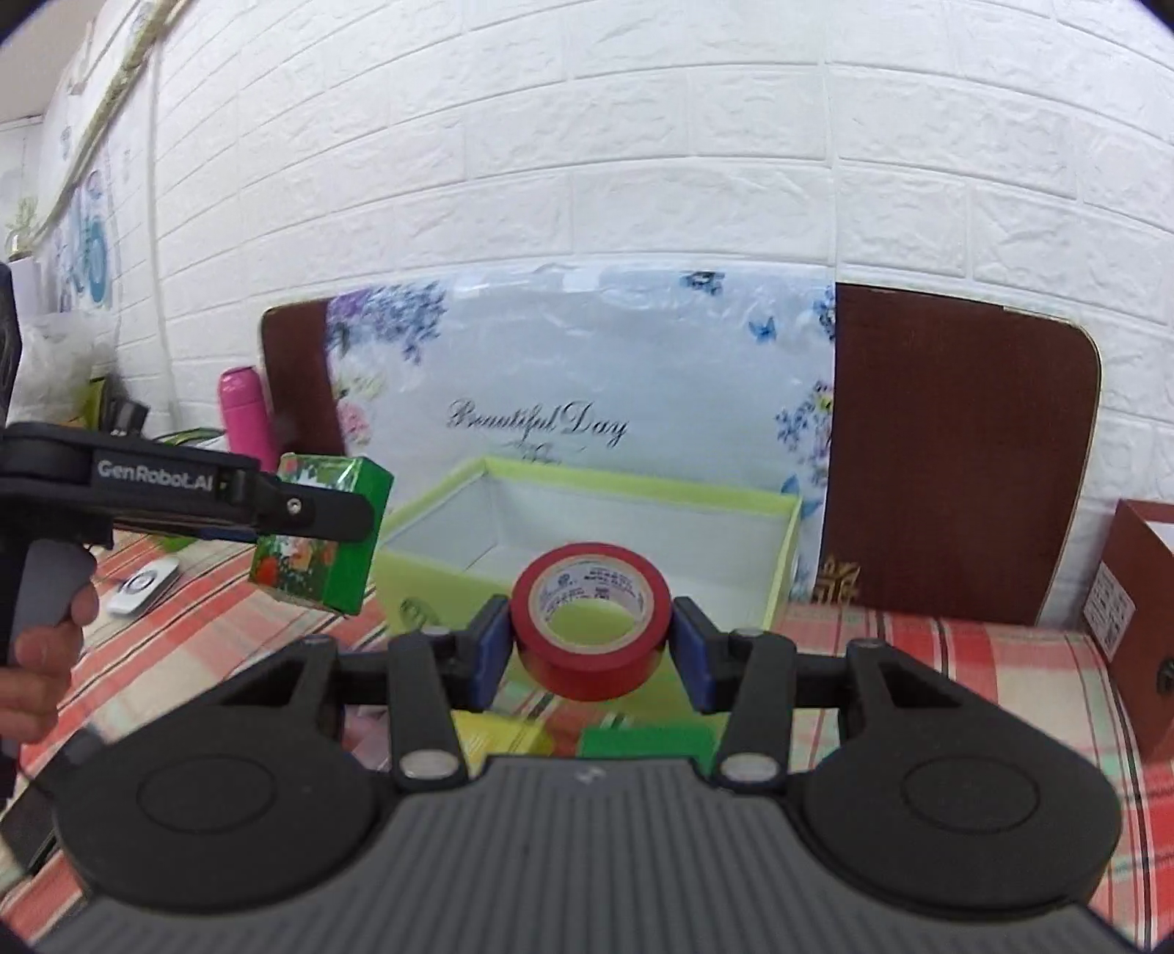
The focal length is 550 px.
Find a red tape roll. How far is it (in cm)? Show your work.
Location: (580, 571)
Edges: (590, 543), (590, 701)
Apparent span = 701 - 543 = 158 px
Physical span ≈ 3.8 cm
Depth = focal length · physical span / apparent span = 550 · 3.8 / 158 = 13.2 cm
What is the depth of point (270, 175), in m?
0.52
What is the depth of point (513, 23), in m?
0.35
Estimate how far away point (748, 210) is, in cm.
34.9
